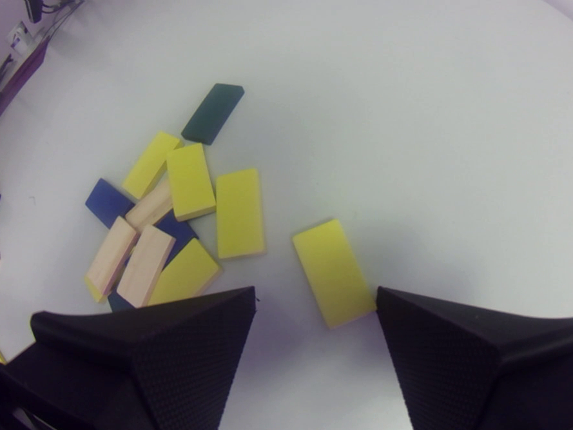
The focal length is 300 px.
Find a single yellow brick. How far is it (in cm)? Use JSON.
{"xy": [331, 271], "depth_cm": 11.8}
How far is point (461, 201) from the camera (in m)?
0.127
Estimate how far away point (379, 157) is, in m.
0.139
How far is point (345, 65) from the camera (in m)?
0.163
